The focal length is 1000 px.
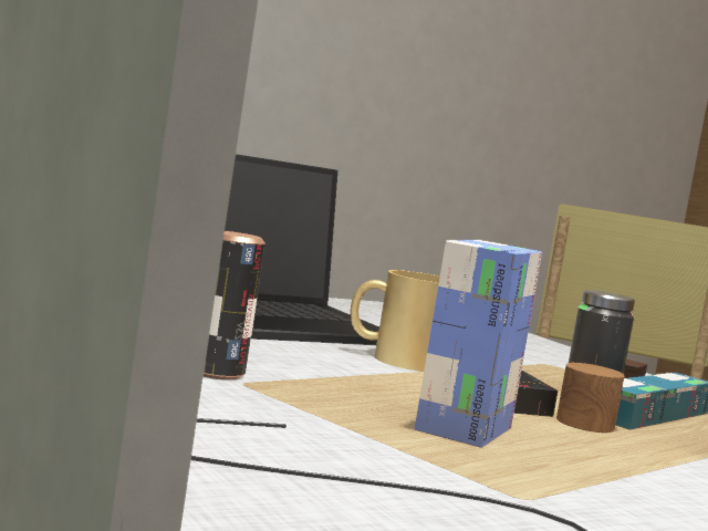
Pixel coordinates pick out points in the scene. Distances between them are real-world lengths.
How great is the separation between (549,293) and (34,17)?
7.325 ft

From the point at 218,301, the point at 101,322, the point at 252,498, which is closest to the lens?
the point at 101,322

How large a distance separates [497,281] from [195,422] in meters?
0.572

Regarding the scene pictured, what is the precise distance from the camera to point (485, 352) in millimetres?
825

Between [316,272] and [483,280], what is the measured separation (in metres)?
0.624

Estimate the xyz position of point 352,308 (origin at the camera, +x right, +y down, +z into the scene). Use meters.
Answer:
(-0.002, 0.049, 1.151)

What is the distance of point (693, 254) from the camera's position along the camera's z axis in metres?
2.437

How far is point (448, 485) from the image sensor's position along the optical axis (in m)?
0.715

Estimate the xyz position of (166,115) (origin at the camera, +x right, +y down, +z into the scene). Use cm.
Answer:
(-4.8, -3.8, 25.4)

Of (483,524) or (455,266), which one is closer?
(483,524)

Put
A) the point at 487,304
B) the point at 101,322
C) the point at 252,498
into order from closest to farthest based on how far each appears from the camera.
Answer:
the point at 101,322 → the point at 252,498 → the point at 487,304

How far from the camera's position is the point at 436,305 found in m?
0.841

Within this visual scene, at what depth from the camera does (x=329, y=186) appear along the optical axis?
1.437m

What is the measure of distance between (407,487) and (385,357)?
0.443 meters

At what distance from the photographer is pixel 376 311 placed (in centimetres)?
153.6

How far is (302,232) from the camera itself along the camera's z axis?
1415 millimetres

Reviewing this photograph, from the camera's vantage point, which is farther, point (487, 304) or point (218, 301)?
point (218, 301)

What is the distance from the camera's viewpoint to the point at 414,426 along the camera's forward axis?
34.07 inches

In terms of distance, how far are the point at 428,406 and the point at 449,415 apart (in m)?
0.020

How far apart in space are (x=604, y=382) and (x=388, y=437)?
249 millimetres

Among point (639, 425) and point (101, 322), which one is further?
point (639, 425)

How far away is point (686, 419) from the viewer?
1.081 m

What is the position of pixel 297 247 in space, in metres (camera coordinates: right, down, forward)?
(-0.080, -0.026, 1.410)
